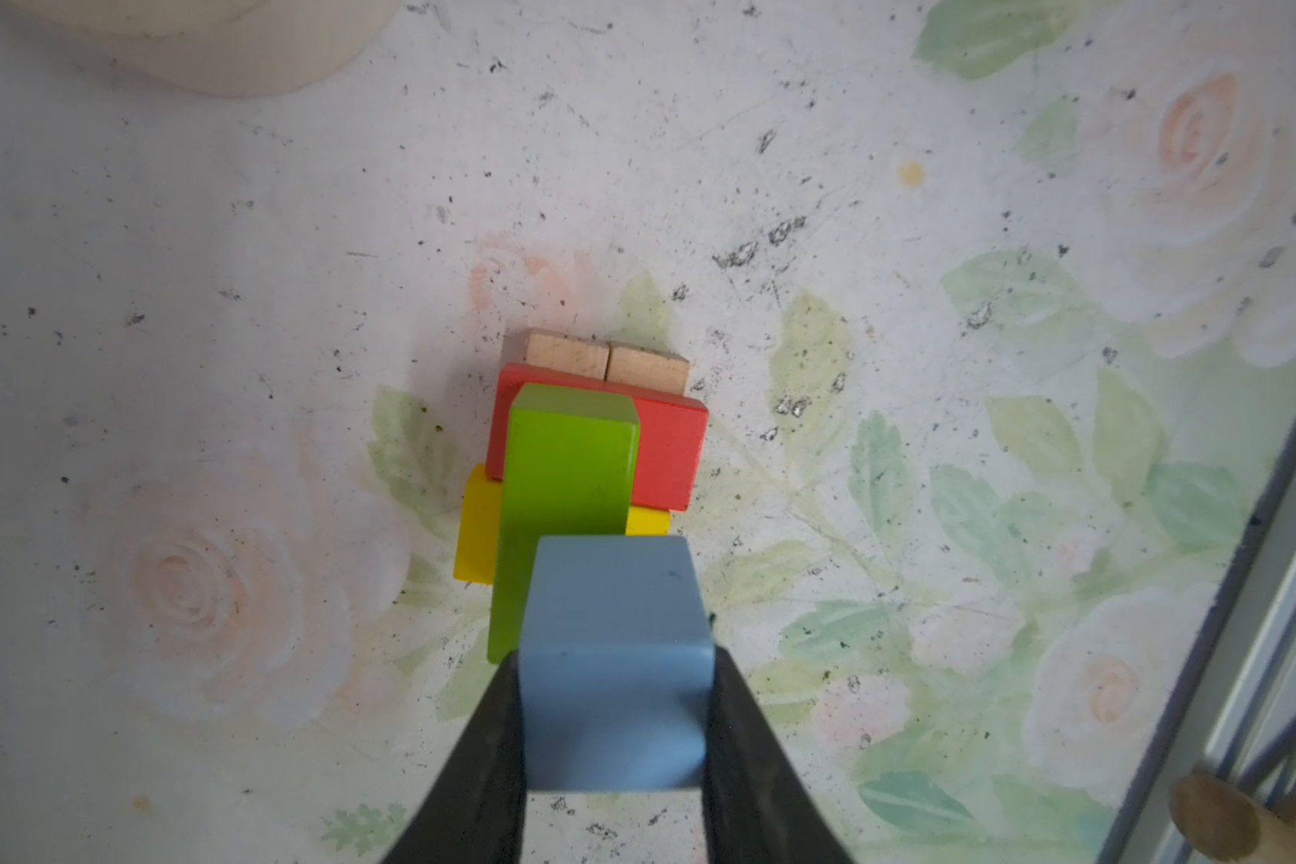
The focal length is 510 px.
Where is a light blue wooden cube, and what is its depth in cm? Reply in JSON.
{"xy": [617, 653], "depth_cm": 7.8}
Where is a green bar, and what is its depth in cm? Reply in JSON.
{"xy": [572, 429], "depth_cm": 11.4}
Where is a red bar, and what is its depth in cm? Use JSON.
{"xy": [673, 416], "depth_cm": 14.6}
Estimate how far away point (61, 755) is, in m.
0.188
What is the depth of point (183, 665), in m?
0.184
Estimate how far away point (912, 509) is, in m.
0.187
